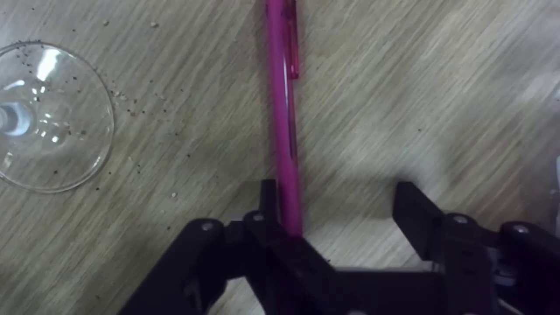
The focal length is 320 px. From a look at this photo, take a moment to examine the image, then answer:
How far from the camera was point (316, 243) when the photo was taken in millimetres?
172

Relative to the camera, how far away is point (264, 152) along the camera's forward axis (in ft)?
0.547

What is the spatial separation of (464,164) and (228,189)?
123mm

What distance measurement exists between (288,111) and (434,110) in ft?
0.244

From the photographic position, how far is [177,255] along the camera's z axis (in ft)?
0.323

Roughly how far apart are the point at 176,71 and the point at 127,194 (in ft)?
0.230

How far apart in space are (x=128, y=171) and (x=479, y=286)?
159 mm

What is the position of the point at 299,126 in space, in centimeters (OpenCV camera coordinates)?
(1.0, -1.7, 16.5)

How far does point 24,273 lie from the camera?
176mm

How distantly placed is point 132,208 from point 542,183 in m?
0.215

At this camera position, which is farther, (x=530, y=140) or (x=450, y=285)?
(x=530, y=140)

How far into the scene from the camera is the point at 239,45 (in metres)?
0.160

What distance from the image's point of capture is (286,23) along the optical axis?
15.1cm

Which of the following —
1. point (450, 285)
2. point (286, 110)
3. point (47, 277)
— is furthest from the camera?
point (47, 277)

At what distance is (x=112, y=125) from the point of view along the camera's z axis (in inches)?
6.56

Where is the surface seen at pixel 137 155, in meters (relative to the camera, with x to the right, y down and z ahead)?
(-0.075, -0.002, 0.168)

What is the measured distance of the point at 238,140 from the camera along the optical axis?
0.166 meters

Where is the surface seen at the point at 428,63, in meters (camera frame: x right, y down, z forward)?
(0.074, -0.048, 0.160)

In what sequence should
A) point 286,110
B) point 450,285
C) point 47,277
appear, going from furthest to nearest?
1. point 47,277
2. point 286,110
3. point 450,285

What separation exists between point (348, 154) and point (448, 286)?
94mm

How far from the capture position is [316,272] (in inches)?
3.37

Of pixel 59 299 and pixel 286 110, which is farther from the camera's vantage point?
pixel 59 299
